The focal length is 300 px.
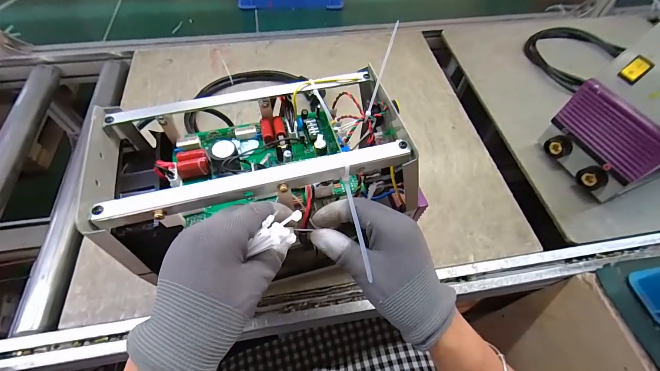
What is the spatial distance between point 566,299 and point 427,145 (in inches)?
13.10

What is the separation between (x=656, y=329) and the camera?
402mm

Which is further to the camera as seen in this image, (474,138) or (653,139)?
(474,138)

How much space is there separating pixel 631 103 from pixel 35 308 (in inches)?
34.75

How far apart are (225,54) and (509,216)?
0.68 meters

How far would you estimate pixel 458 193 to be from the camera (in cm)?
52.3

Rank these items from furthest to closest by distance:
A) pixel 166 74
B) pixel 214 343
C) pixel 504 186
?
pixel 166 74 > pixel 504 186 > pixel 214 343

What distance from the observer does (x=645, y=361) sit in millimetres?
376

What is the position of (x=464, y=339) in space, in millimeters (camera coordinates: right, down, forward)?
(113, 130, 255)

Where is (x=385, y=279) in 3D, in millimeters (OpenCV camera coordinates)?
(45, 76, 246)

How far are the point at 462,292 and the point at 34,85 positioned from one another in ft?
3.09

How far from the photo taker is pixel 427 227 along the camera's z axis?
1.596 ft

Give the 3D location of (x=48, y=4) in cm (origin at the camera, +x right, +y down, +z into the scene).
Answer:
(-74.5, -47.7, 80.0)

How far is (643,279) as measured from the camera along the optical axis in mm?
416

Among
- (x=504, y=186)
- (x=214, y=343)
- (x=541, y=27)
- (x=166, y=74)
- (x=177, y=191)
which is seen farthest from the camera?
(x=541, y=27)

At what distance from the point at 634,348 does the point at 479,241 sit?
0.21 m

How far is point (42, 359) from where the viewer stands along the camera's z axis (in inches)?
14.99

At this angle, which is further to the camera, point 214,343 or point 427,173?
point 427,173

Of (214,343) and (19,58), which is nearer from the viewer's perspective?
(214,343)

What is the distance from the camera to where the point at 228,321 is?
0.20 m

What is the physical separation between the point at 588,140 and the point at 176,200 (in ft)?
1.96

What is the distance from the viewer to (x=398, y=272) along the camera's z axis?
0.796 feet

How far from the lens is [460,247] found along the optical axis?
472mm
